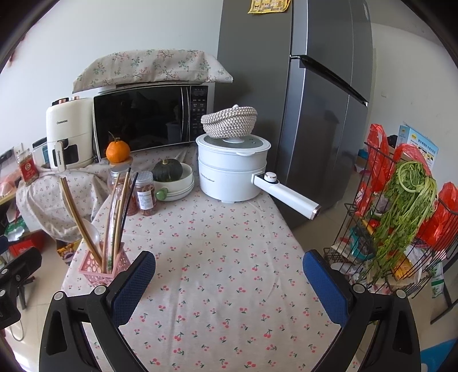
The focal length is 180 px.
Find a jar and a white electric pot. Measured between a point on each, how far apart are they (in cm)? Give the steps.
Jar: at (145, 194), depth: about 43.4 cm
White electric pot: at (231, 164), depth: about 47.2 cm
Offset in the image plane: about 24.3 cm
Depth offset = 47.2 - 43.4 = 3.8 cm
Distance = sqrt(offset in the image plane^2 + depth offset^2) = sqrt(24.3^2 + 3.8^2) = 24.6 cm
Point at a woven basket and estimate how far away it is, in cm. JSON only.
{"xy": [236, 122], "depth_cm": 45.7}
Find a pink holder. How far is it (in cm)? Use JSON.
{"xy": [89, 267], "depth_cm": 22.1}
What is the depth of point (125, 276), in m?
0.07
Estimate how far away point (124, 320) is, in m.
0.06
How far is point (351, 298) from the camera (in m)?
0.06
